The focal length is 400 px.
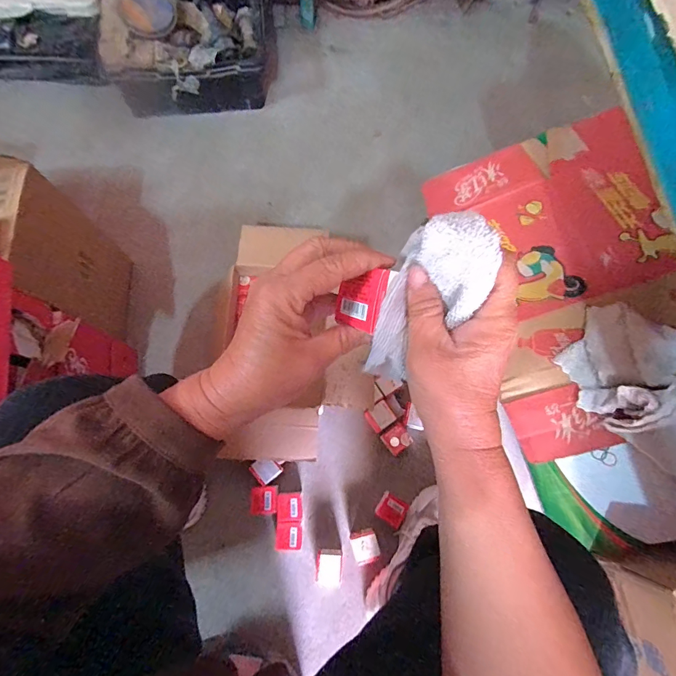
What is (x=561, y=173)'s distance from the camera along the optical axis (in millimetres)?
592

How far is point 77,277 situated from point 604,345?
814 mm

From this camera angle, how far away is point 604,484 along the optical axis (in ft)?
1.610

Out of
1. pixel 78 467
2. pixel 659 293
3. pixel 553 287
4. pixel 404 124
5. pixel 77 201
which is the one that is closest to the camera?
pixel 78 467

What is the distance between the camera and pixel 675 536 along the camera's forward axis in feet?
1.507

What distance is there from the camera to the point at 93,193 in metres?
0.882

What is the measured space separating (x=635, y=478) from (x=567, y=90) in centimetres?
90.1

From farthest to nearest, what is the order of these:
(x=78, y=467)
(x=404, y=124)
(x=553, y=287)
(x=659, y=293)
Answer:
(x=404, y=124) > (x=553, y=287) > (x=659, y=293) > (x=78, y=467)

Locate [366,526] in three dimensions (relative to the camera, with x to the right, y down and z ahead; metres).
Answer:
(0.049, 0.330, 0.697)

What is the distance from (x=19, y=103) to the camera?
38.15 inches

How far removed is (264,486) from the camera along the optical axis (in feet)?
2.242

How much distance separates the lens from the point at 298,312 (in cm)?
23.7

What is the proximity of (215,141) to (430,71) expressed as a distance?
0.577 m

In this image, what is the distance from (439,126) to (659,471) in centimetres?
82.3

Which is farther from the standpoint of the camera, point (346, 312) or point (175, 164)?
point (175, 164)

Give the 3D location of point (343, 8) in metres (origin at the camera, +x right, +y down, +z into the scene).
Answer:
(0.015, -0.872, 1.056)

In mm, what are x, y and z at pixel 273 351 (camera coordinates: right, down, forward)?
(-38, 8, 236)

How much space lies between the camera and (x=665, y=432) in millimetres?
481

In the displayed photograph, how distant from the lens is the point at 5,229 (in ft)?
1.717

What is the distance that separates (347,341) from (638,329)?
41.3 centimetres

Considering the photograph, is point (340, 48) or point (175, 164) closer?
point (175, 164)

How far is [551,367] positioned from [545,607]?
366 millimetres

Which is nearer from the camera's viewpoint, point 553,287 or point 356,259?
point 356,259
